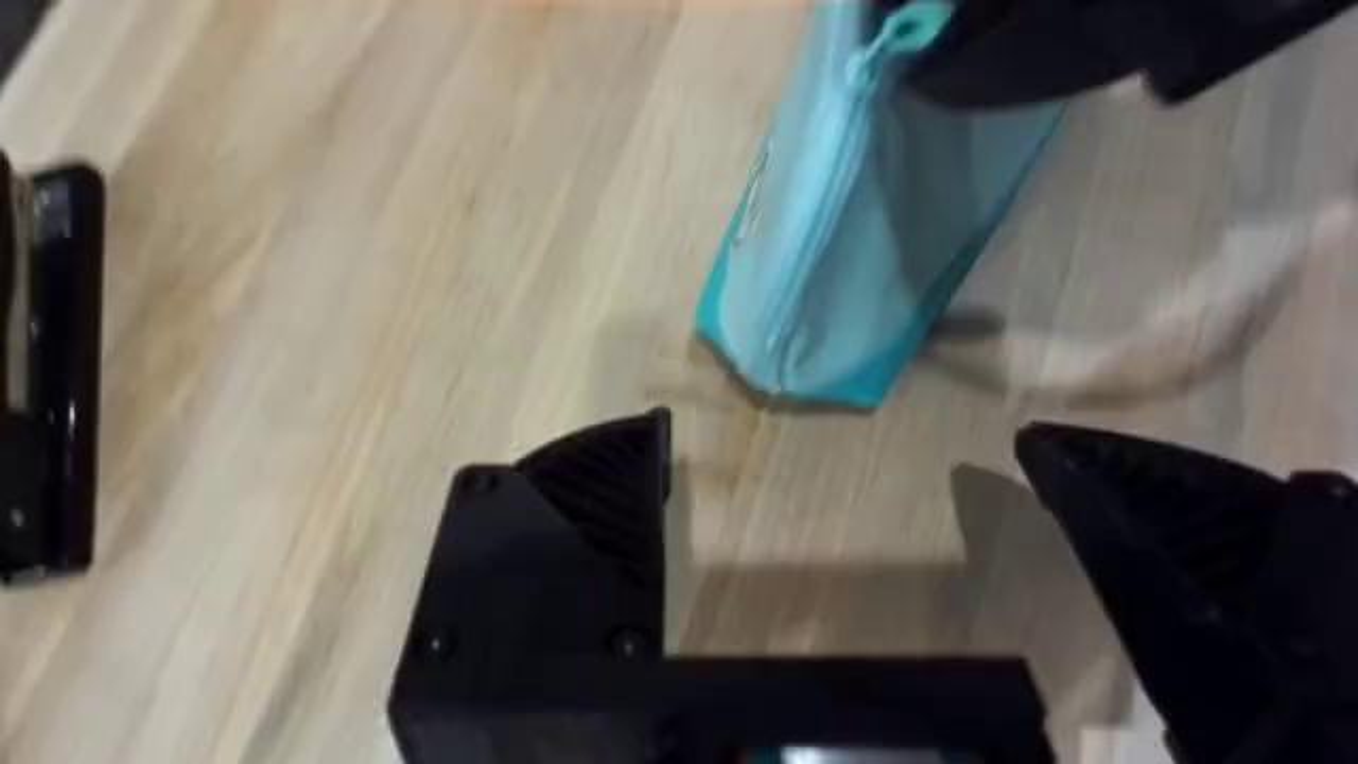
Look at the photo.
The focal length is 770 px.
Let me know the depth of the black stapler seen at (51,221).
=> Roughly 34.1 cm
